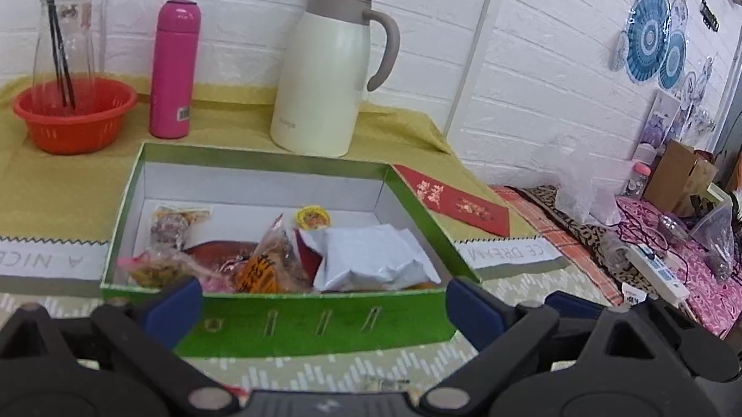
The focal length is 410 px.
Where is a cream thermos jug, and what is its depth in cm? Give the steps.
Location: (322, 80)
Opposite edges: (286, 53), (376, 88)
Size in pixels = √((376 - 286)² + (88 - 53)²) = 97 px
True size ≈ 14.2 cm
Distance from the camera = focal length · true size / size in pixels = 410 · 14.2 / 97 = 60.0 cm
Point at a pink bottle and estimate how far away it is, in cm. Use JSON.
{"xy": [177, 30], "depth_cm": 48.7}
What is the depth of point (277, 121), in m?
0.61
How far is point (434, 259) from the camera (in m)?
0.36
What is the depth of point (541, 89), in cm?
84.4
